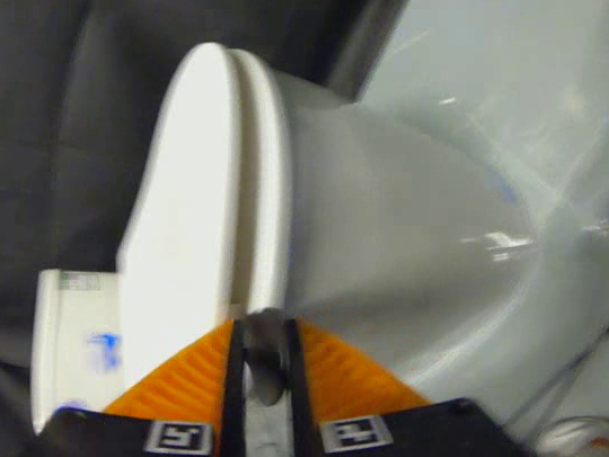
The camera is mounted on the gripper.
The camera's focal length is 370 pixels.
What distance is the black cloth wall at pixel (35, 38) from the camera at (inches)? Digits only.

16.8

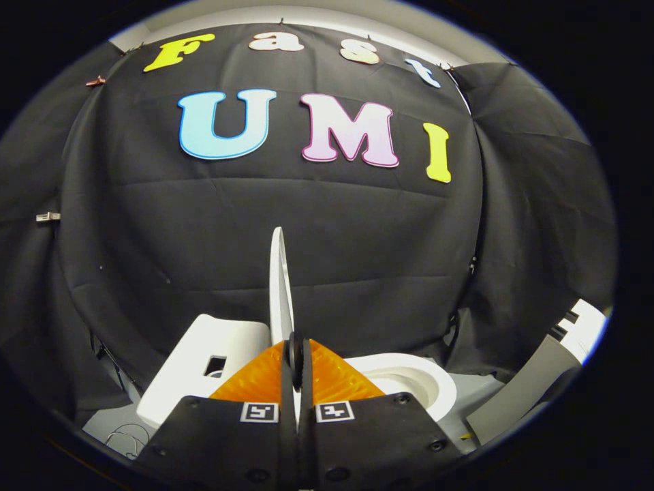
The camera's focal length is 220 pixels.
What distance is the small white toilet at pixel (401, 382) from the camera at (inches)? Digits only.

20.6

